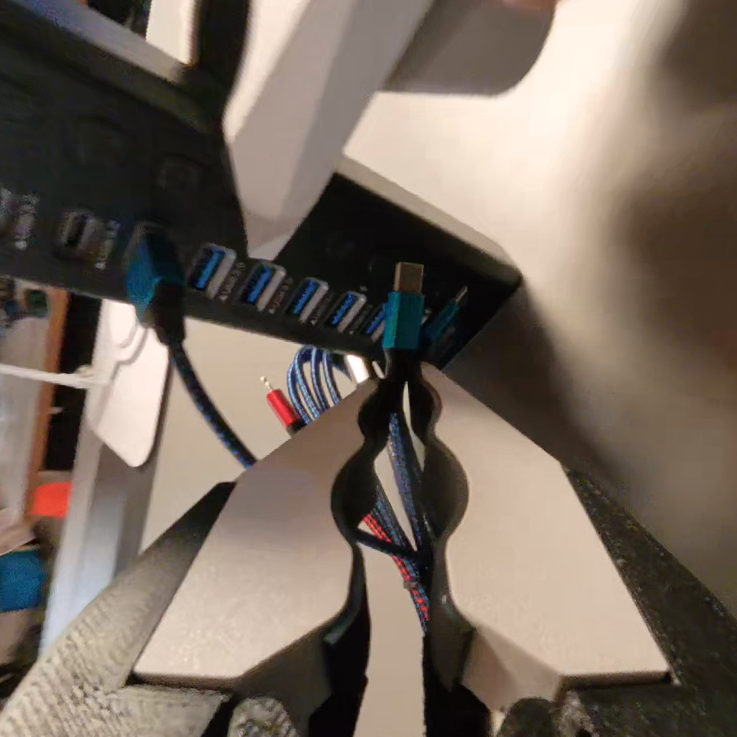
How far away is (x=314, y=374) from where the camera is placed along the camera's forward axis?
18.9 centimetres

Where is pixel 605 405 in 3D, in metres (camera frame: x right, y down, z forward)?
(0.069, 0.012, 0.148)

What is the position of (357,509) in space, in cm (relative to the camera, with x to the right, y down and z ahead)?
(-0.2, 2.9, 10.5)

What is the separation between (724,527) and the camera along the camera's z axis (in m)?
0.120

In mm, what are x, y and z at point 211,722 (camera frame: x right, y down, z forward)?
(-18, 41, 57)

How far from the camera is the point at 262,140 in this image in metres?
0.103

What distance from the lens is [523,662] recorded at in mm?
61

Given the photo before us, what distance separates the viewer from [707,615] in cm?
6.5

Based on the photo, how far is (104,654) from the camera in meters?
0.065

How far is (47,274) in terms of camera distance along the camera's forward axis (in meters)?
0.116

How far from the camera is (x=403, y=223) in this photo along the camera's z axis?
0.469 ft

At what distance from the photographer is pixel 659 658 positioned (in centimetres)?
6.0
